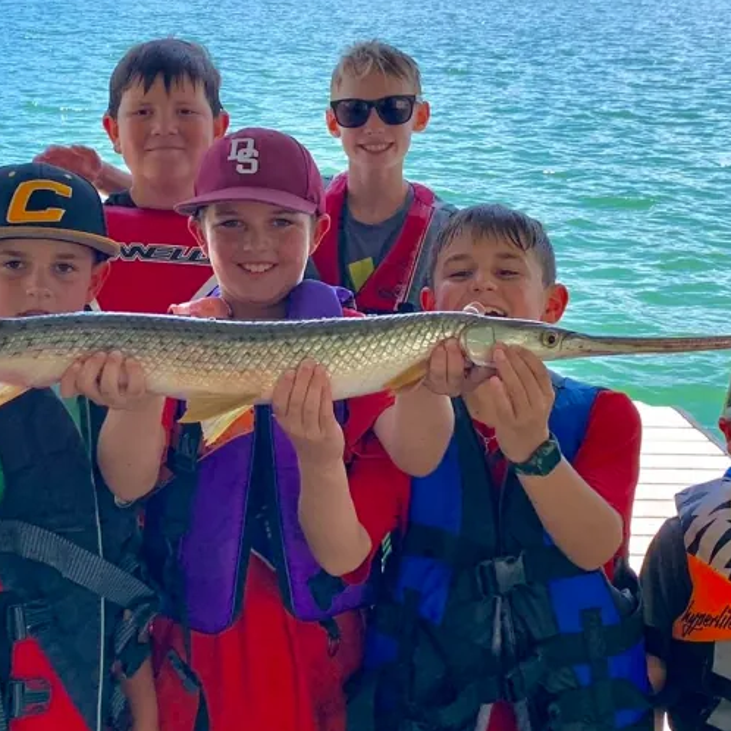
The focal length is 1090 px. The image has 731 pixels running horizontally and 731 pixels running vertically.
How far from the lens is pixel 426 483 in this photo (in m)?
2.78

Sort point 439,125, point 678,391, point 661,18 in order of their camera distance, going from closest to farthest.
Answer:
point 678,391 → point 439,125 → point 661,18

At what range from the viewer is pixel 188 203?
284cm

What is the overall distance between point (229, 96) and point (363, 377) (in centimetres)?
2818

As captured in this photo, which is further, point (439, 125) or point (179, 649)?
point (439, 125)

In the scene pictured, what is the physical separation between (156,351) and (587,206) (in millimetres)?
19847

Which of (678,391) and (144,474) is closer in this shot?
(144,474)

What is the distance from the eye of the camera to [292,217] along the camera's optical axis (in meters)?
2.85

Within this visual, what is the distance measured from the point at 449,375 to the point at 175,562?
2.72 feet

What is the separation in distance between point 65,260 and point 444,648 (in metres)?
1.32

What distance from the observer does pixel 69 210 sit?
2622mm

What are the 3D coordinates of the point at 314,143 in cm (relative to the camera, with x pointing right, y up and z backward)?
(-106, 468, -2260)

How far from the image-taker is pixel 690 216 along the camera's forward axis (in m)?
21.2

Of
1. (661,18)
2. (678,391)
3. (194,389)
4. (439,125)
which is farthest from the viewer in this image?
(661,18)

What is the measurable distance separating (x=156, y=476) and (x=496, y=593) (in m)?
0.86

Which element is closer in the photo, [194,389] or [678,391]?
[194,389]

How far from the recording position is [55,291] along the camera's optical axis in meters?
2.68

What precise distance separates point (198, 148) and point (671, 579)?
6.94 ft

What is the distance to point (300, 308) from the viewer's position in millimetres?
2885

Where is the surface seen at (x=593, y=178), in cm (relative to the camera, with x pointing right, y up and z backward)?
(483, 403, -2371)

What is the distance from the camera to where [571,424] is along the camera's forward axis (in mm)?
2769

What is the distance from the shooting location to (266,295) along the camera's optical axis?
9.54 feet

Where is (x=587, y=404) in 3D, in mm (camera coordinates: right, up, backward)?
(536, -88, -2779)
